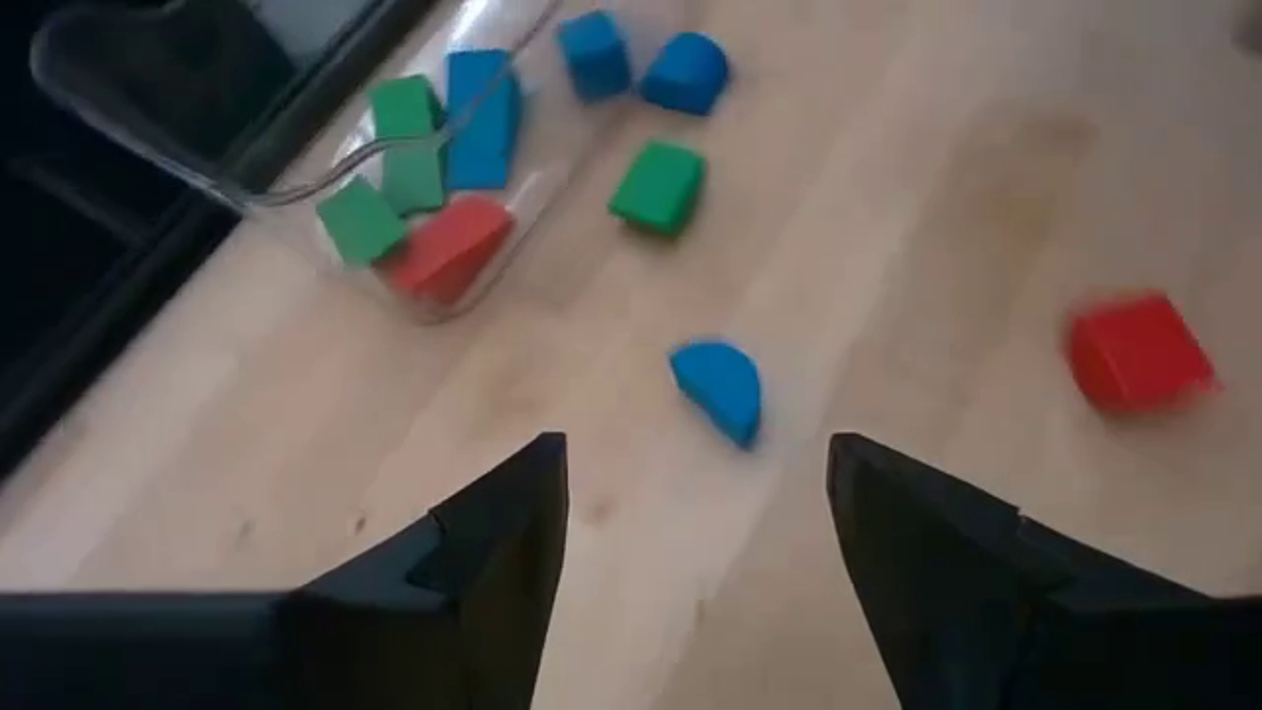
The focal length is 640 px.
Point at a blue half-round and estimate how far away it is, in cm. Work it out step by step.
Pixel: (718, 387)
Endpoints: (687, 344), (760, 421)
Apparent size = √((760 − 687)² + (421 − 344)²) = 106 px
True size ≈ 3.8 cm
Depth = focal length × true size / apparent size = 640 × 3.8 / 106 = 22.9 cm
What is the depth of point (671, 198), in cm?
26.8
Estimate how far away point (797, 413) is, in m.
0.242
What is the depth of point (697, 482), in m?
0.239
